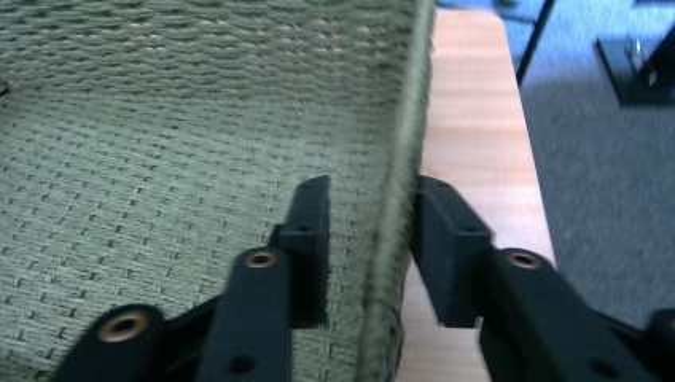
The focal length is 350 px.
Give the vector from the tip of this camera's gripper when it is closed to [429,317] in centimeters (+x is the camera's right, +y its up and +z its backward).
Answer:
(4.0, -6.0, -7.0)

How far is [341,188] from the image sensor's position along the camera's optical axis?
0.743 feet

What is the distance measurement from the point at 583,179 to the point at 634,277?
0.881 feet

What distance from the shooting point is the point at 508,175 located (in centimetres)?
22.1

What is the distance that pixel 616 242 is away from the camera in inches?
32.55

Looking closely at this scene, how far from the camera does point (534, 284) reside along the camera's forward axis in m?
0.062

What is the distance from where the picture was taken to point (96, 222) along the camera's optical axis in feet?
0.776

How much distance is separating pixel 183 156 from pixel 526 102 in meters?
1.110

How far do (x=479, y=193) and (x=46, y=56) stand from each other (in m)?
0.347

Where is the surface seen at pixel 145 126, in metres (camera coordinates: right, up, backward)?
(-0.155, 0.052, -0.279)

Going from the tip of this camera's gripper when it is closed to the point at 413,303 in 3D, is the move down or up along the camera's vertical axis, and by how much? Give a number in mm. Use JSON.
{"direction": "down", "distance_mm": 54}

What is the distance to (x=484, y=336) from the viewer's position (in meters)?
0.074

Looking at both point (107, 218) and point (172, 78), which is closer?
point (107, 218)

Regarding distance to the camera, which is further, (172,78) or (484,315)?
(172,78)

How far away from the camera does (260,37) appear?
0.223 meters

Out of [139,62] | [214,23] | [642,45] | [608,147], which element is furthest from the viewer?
[642,45]

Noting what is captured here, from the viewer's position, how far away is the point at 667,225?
0.836m

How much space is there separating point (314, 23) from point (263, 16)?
32 mm

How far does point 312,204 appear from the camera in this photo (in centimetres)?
9.1

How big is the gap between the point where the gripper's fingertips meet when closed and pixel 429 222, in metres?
0.029

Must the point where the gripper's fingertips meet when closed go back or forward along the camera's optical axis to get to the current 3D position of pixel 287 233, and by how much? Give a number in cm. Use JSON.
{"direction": "back", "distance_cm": 3.5}

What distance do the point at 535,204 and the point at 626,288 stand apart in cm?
80.4

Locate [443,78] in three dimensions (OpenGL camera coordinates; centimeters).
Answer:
(8.4, 8.9, -27.4)

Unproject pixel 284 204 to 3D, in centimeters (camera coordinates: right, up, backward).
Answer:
(-3.4, -0.9, -22.6)

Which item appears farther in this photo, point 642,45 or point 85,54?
point 642,45

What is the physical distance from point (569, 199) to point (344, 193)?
90.1 centimetres

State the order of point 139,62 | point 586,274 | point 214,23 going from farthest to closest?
point 586,274
point 139,62
point 214,23
